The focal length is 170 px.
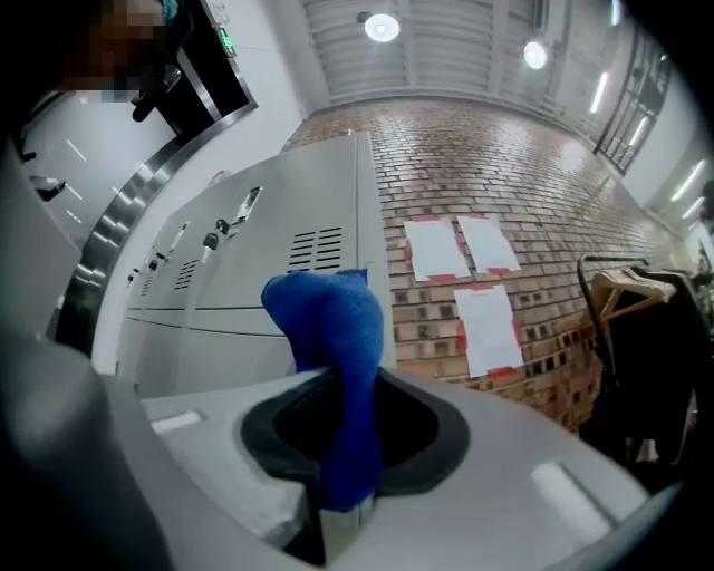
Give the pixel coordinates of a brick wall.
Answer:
(524,189)

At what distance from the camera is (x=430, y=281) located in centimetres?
59.3

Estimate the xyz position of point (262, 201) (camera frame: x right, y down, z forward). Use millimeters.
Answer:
(-184, -160, 278)

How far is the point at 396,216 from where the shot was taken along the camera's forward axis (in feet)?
2.461

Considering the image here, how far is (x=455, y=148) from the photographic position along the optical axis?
0.983 meters

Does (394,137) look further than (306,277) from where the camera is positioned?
Yes

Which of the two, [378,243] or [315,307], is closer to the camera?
[315,307]

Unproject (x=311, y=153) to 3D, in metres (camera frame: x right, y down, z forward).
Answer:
(-0.112, -0.313, 0.333)

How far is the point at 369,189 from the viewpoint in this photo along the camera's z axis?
0.230 meters

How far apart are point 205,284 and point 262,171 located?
323 millimetres

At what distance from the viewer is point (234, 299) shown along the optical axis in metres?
0.191

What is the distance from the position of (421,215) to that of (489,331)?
0.566 meters

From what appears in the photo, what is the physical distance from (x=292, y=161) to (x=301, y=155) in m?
0.027

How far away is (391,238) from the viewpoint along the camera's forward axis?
70.3 centimetres

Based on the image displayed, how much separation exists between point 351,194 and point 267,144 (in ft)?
6.135

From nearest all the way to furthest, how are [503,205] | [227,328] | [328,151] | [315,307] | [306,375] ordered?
[306,375], [315,307], [227,328], [328,151], [503,205]

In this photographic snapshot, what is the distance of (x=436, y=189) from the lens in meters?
0.796

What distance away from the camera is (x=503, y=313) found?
490 mm
